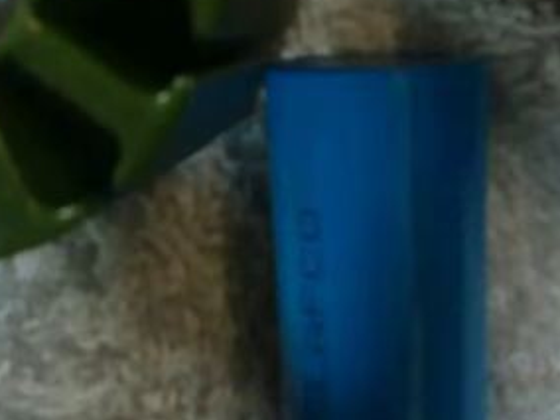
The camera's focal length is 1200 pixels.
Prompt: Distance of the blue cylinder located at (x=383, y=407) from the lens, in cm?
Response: About 7.7 cm

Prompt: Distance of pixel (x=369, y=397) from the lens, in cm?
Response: About 7.7 cm

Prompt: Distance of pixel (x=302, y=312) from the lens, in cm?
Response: About 7.8 cm

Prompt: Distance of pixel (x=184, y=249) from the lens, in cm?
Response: About 10.6 cm

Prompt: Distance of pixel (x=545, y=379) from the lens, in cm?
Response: About 10.4 cm

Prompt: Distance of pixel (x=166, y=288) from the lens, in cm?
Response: About 10.7 cm

